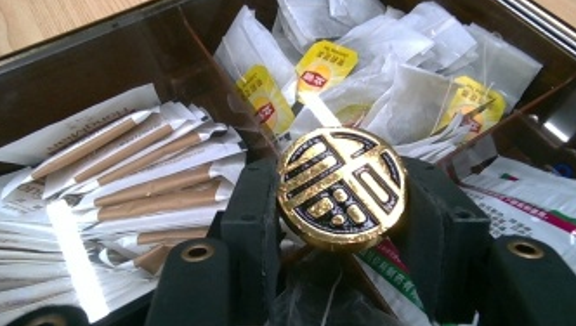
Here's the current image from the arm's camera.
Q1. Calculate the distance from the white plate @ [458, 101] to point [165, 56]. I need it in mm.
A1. not in view

